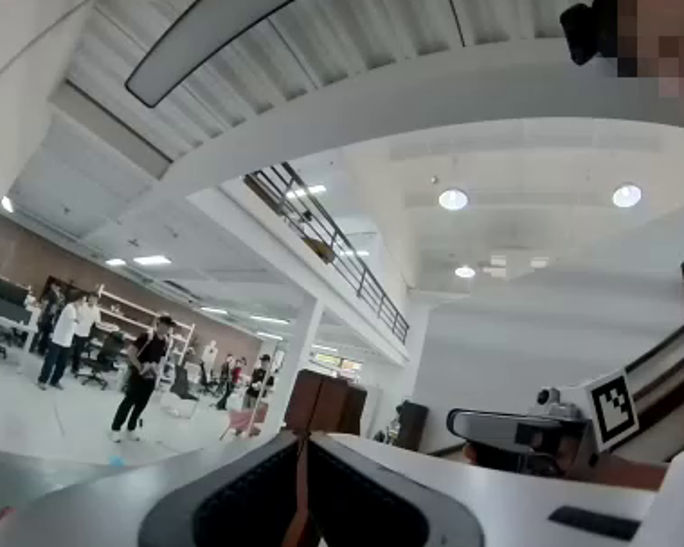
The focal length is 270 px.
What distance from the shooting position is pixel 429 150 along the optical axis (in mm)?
5127

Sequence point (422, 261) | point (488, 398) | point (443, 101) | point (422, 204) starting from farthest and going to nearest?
1. point (422, 261)
2. point (422, 204)
3. point (488, 398)
4. point (443, 101)

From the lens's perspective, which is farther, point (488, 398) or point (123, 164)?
point (123, 164)

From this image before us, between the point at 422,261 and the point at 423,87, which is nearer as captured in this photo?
the point at 423,87

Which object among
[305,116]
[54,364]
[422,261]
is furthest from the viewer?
[422,261]

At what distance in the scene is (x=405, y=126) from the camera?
3.735ft

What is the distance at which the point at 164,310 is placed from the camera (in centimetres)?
583.6

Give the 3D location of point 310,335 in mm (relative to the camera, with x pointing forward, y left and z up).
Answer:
(3885, 452, -911)

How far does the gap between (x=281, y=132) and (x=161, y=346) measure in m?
3.073

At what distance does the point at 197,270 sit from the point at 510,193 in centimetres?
657.7

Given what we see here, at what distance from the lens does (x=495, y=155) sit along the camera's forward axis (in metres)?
4.712

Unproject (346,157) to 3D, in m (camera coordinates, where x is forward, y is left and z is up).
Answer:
(4.717, -0.109, 2.067)

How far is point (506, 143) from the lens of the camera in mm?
4362

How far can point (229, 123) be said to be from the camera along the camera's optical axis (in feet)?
5.322

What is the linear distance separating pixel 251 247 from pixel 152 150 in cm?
137.4

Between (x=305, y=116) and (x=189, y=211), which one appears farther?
(x=189, y=211)

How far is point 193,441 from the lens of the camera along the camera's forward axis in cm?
346.6

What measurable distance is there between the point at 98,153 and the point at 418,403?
12.525 feet

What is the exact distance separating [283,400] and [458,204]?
4626 millimetres

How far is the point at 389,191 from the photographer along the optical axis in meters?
6.341

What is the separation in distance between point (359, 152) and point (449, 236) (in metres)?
3.669

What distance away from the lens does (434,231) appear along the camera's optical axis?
7.270 meters

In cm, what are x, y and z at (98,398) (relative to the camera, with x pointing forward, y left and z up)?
(329.5, 419.7, -212.4)
